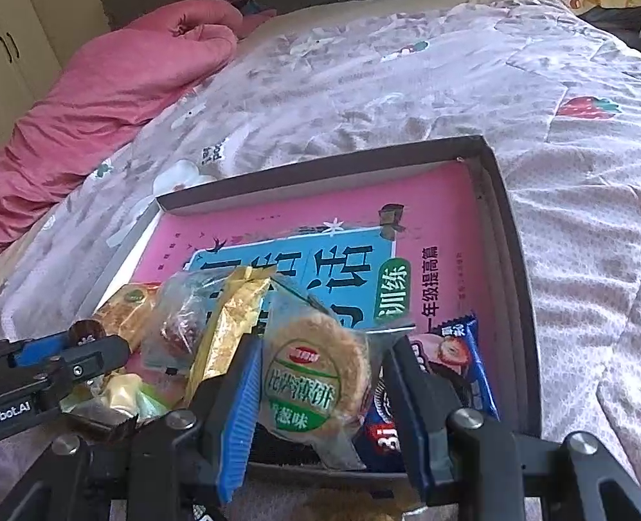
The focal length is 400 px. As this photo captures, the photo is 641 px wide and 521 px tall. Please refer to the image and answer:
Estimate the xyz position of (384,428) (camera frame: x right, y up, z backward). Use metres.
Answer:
(0.025, -0.066, -0.145)

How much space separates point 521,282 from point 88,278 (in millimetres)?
365

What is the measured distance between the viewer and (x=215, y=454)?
0.236 ft

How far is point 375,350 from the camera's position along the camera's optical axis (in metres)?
0.11

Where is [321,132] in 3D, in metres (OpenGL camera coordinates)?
(0.000, 0.148, -0.440)

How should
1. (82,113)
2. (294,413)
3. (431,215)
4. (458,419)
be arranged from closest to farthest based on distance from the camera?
1. (458,419)
2. (294,413)
3. (431,215)
4. (82,113)

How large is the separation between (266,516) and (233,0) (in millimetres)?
1955

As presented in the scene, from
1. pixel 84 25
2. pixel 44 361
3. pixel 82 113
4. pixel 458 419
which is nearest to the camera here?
pixel 458 419

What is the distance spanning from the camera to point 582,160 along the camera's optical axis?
249 millimetres

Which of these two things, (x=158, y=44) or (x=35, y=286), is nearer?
(x=35, y=286)

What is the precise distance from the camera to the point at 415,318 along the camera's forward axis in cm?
20.7

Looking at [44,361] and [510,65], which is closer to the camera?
[44,361]

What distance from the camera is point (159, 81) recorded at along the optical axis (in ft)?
2.44

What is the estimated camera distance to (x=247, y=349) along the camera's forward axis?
110 mm

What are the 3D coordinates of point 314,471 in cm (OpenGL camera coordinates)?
(-0.2, -8.1, -13.5)

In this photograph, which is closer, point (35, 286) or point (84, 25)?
point (35, 286)

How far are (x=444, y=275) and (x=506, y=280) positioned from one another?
38 millimetres

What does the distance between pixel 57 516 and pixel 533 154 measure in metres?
0.33

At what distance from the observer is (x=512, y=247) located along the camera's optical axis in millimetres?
192

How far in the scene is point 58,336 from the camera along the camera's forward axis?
0.679ft

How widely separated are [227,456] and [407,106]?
1.419 ft

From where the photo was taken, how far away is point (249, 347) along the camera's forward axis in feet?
0.36

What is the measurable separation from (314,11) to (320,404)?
178.5 centimetres
